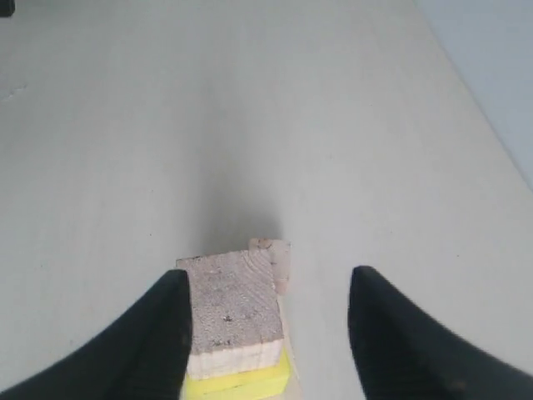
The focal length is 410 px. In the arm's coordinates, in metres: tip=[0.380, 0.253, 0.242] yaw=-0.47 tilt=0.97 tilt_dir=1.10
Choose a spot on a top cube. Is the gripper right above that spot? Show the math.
Top cube: pixel (231, 312)
Going straight down, the gripper lands at: (262, 381)
Offset right in the picture ≈ -0.016 m
Offset up in the picture ≈ 0.021 m
Picture right, in the arm's axes = (cos(yaw), sin(yaw)) = (cos(-0.47), sin(-0.47)) = (0.892, -0.453)
Picture up, in the arm's axes = (-sin(yaw), cos(yaw)) = (0.453, 0.892)
Move = offset right × picture right + offset up × picture up = -0.016 × (0.892, -0.453) + 0.021 × (0.453, 0.892) = (-0.005, 0.026) m
New position = tip + move = (0.380, 0.253) + (-0.005, 0.026) = (0.375, 0.279) m
Length of the move = √((-0.005)² + 0.026²) = 0.026 m
Lined up (within 0.02 m)? 0.026 ≥ 0.02, so no
